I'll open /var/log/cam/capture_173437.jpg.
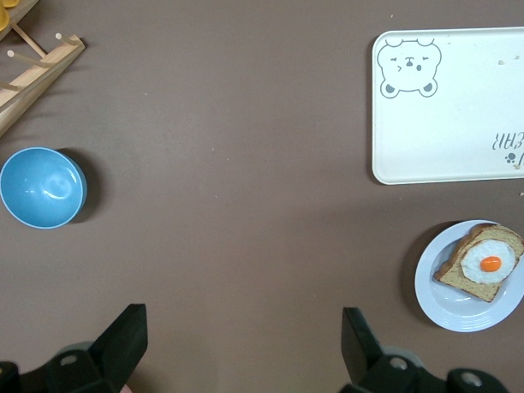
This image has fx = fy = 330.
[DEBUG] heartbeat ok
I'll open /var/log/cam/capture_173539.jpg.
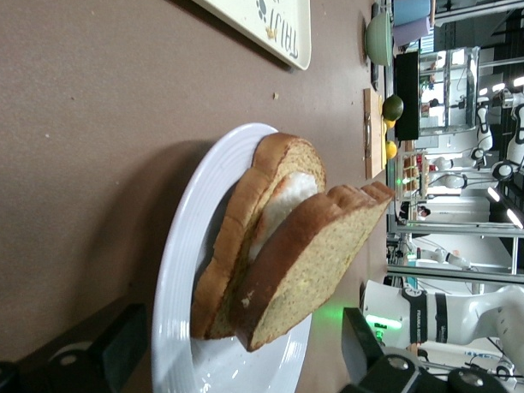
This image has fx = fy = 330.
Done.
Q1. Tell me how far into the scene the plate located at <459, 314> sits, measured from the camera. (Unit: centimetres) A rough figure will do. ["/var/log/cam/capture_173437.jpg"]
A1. roughly 63 cm

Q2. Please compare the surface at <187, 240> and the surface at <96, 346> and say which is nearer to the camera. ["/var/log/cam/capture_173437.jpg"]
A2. the surface at <96, 346>

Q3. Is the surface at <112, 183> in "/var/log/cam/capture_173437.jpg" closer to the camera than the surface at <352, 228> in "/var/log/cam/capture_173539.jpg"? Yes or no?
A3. no

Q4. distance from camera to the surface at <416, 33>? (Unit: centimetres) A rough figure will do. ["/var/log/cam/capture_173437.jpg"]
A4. roughly 58 cm

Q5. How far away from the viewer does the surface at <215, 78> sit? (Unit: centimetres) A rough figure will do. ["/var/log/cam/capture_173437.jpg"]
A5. roughly 58 cm

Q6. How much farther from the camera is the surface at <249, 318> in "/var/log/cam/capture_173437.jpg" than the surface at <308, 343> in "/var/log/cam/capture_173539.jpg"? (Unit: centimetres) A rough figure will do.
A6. 22 cm

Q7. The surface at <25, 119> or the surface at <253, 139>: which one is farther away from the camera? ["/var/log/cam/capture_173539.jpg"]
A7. the surface at <253, 139>

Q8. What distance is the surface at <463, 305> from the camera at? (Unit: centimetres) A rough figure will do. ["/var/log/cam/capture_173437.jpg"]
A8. roughly 63 cm

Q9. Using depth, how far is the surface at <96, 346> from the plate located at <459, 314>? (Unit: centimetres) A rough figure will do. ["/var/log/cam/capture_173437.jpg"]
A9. roughly 69 cm

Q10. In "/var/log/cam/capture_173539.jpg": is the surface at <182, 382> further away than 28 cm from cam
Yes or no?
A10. no

